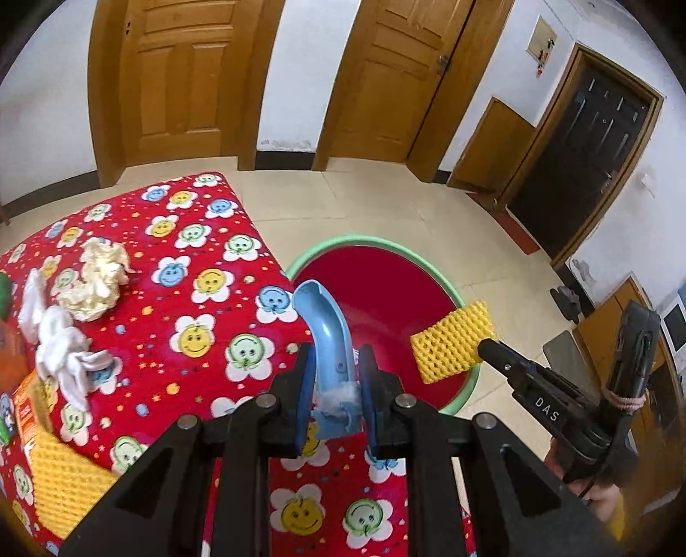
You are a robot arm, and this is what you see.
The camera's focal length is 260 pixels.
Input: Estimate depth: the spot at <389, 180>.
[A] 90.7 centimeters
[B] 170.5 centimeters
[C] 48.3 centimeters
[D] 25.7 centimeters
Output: [B] 170.5 centimeters
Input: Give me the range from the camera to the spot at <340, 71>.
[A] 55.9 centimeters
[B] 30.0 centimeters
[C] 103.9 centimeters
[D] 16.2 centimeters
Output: [C] 103.9 centimeters
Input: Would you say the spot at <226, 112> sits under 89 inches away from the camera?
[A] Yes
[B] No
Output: [A] Yes
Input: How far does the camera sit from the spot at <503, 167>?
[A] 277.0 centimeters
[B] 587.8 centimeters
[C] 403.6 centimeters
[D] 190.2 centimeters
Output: [D] 190.2 centimeters
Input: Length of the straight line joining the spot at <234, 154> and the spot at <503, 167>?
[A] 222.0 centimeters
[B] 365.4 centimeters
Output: [A] 222.0 centimeters
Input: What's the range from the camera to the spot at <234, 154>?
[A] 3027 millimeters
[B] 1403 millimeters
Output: [B] 1403 millimeters
